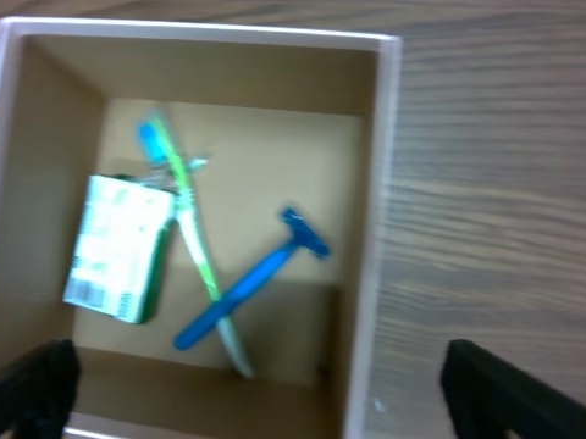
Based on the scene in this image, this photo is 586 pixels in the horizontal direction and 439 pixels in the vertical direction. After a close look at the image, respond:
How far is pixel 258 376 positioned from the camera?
264 mm

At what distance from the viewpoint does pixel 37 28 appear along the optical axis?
0.600 feet

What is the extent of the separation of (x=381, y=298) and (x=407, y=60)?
0.162m

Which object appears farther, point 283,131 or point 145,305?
point 283,131

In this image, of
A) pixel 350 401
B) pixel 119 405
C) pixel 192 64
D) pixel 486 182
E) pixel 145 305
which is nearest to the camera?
pixel 350 401

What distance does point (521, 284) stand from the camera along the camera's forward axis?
0.873 feet

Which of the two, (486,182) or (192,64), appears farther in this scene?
(486,182)

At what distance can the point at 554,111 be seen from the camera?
273 millimetres

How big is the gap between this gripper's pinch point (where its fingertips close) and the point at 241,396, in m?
0.153

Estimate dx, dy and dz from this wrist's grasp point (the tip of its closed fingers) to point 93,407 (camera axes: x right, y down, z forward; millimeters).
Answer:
(-88, 59, 91)

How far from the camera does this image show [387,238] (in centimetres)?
27.0

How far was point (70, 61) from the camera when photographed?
0.218 metres

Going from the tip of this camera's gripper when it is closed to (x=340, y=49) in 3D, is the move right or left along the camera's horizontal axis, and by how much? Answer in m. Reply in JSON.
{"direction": "right", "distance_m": 0.031}

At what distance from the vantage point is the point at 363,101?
0.820 feet

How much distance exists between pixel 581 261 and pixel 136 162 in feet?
0.990

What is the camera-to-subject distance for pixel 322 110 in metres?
0.272

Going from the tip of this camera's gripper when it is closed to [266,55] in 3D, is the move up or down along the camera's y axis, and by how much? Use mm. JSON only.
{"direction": "up", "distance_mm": 117}

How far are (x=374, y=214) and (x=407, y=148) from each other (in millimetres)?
123

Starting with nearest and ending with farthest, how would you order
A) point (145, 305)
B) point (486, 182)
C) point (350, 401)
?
point (350, 401), point (145, 305), point (486, 182)

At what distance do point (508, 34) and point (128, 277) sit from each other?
0.298 meters

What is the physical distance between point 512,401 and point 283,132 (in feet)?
0.749

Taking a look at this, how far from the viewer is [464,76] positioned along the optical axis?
0.907 ft

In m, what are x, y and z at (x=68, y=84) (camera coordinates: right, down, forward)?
(-0.137, -0.082, 0.228)

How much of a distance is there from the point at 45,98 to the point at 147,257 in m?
0.110

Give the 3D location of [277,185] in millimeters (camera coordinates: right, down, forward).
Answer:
(-11, -23, 274)

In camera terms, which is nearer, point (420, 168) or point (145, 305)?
point (145, 305)

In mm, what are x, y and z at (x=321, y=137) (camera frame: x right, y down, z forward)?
(19, -57, 275)
